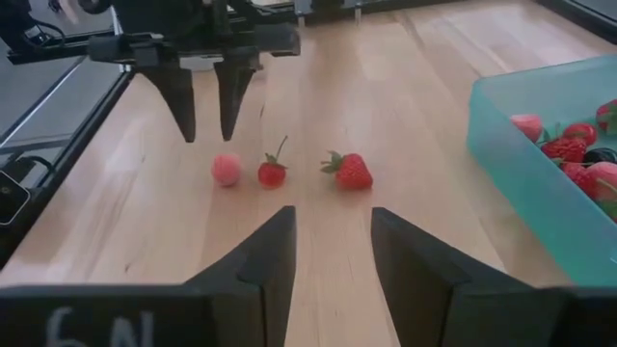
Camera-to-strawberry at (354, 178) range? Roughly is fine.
Looks like 28 centimetres.
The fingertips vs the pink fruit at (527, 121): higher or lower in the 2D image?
In the 2D image, the fingertips appear lower than the pink fruit at (527, 121).
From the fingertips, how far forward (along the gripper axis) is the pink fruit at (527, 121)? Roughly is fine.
It's 20 centimetres.
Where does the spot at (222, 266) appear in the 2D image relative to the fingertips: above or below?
In the 2D image, the spot at (222, 266) is below the fingertips.
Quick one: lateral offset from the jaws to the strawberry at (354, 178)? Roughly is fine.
Best guess: 3 centimetres right.
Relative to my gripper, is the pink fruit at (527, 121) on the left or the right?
Right, I think.
